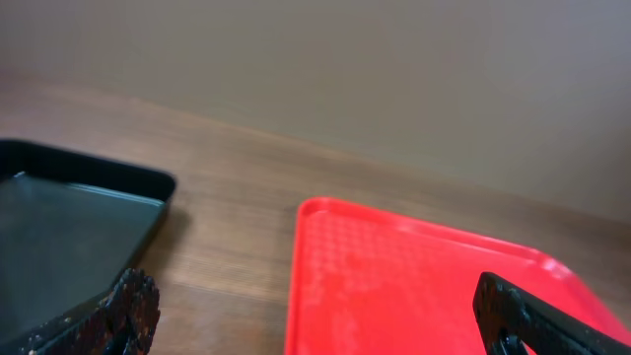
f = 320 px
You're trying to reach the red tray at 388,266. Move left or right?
right
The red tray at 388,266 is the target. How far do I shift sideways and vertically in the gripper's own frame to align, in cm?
right by 9; down by 19
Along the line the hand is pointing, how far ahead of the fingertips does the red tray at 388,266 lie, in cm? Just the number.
22
